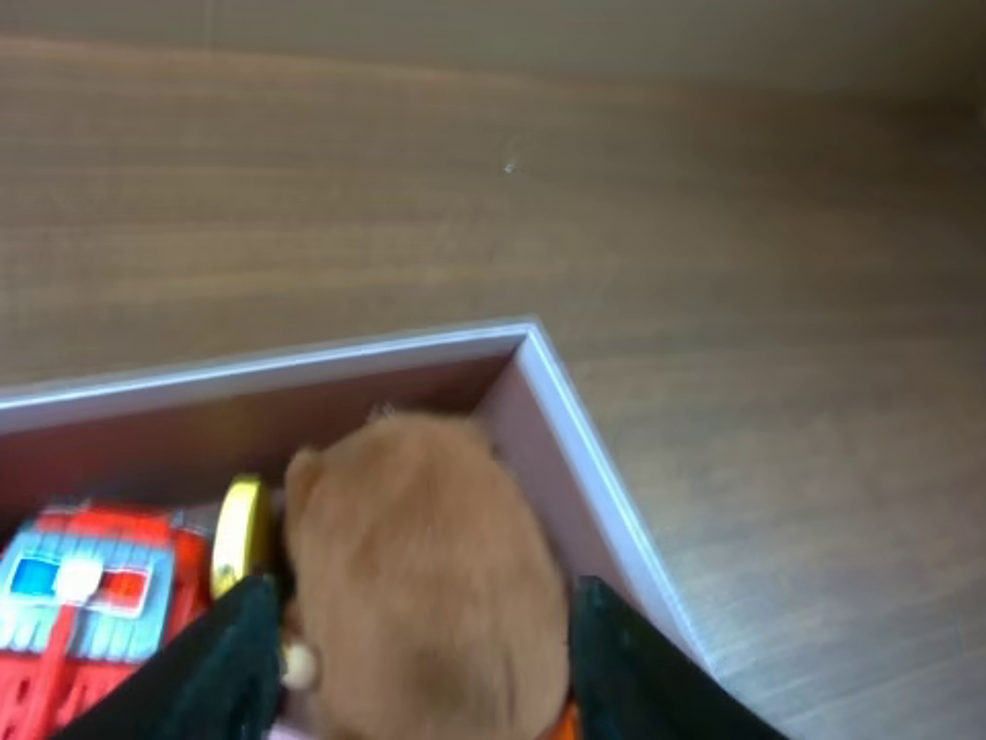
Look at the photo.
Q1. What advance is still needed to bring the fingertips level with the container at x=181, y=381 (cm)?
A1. 8

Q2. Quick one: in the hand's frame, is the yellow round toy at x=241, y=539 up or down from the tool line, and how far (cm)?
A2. down 6

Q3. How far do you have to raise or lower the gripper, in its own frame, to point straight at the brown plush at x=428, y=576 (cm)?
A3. down 5

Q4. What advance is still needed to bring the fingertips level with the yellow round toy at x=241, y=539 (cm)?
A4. 8

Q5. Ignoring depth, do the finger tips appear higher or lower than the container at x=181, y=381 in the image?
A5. lower

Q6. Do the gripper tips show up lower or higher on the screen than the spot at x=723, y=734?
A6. higher

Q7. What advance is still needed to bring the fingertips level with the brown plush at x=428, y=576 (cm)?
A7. 6

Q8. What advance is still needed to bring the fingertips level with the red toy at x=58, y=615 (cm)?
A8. 4

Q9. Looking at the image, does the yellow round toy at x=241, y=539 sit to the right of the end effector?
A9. no

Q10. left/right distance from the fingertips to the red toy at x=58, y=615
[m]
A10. left 0.08

